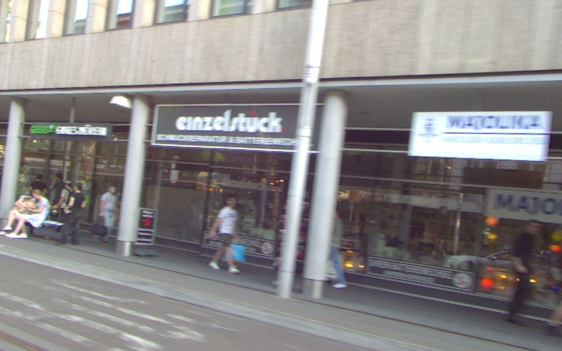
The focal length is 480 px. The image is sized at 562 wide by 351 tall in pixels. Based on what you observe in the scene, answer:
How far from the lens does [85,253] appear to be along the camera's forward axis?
11.2 m

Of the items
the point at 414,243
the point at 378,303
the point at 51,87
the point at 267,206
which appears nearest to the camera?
the point at 378,303

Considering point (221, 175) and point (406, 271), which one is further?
point (221, 175)

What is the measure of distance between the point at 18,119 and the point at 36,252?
5.98 metres

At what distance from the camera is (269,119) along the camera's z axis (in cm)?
989

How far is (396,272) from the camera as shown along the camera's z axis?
447 inches

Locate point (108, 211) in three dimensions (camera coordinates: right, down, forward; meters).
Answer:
(-4.97, 0.99, 13.50)

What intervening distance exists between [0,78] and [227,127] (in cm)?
819

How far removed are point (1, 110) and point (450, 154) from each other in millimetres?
15697

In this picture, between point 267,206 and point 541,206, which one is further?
point 267,206

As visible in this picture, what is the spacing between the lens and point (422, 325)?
7.54 meters

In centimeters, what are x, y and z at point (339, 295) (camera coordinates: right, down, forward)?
(121, 239, 968)

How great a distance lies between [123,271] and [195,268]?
2432 mm

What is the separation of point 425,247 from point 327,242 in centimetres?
362

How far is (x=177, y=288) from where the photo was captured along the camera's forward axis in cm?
764

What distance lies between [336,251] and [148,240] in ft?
15.9

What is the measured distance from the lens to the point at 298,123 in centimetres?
958

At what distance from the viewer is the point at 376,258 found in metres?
11.6

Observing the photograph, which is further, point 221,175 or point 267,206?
point 267,206

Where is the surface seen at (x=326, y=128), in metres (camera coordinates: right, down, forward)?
(0.85, -0.84, 9.13)

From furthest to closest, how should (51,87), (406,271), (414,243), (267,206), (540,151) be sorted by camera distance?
(267,206) → (414,243) → (51,87) → (406,271) → (540,151)

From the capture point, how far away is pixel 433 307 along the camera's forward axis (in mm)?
9682

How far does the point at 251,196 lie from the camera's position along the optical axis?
50.9 ft
